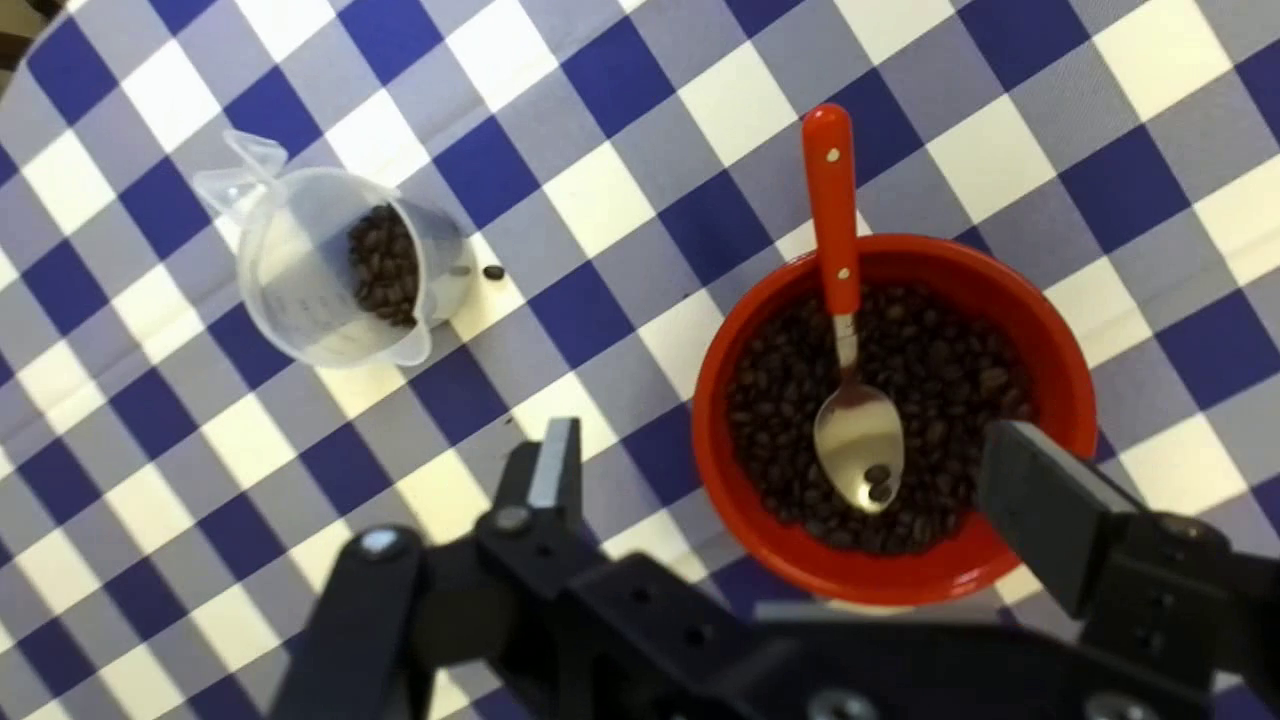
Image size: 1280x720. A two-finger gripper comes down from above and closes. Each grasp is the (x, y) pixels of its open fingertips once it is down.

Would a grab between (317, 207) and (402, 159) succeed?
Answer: No

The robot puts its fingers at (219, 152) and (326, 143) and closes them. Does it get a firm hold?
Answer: No

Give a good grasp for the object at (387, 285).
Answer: [[374, 372], [422, 182]]

